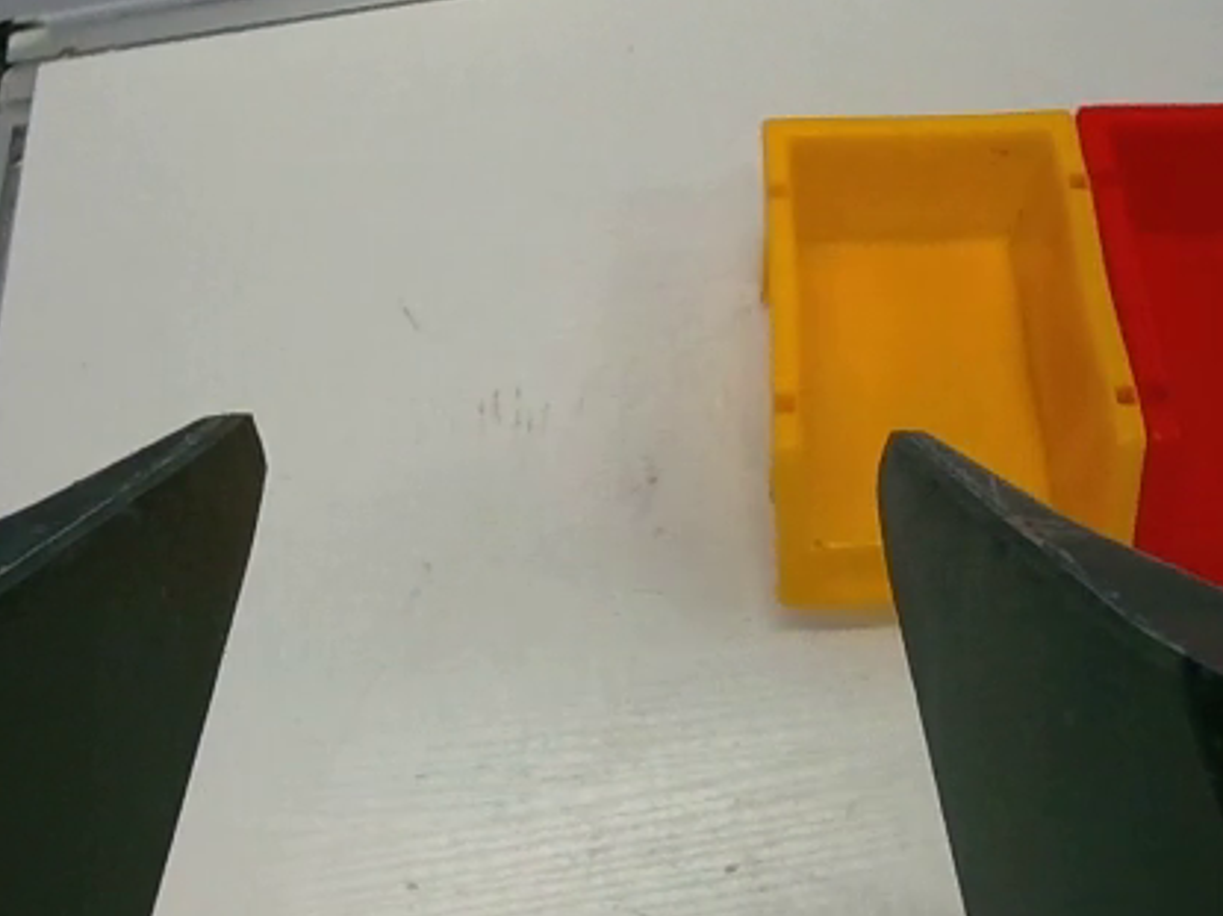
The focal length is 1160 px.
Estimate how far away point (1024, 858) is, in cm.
9.7
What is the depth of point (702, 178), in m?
0.54
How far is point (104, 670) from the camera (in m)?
0.11
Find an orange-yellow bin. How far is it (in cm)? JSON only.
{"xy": [941, 304], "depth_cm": 49.1}
